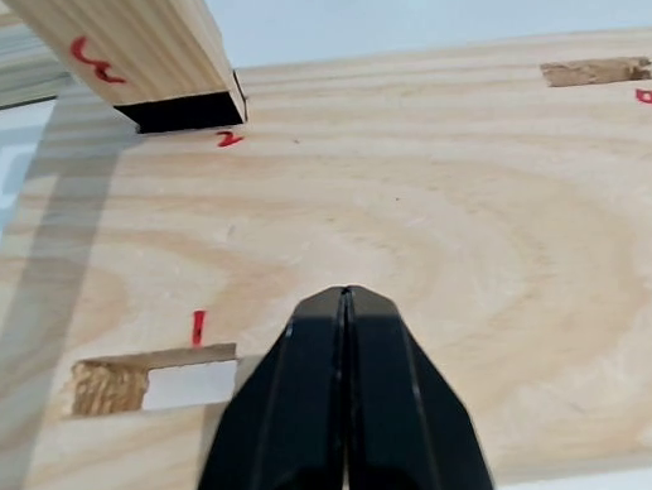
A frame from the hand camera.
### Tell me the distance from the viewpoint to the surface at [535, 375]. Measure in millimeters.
From the lens, the surface at [535, 375] is about 93 mm away.

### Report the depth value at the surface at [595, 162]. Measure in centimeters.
The distance from the camera to the surface at [595, 162] is 13.1 cm.

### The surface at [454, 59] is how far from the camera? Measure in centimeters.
The distance from the camera to the surface at [454, 59] is 16.8 cm.

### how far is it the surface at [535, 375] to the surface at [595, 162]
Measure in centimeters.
A straight line from the surface at [535, 375] to the surface at [595, 162] would be 8.3 cm long.

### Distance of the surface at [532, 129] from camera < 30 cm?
Yep

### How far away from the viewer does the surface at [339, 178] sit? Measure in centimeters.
Looking through the camera, the surface at [339, 178] is about 13.8 cm away.

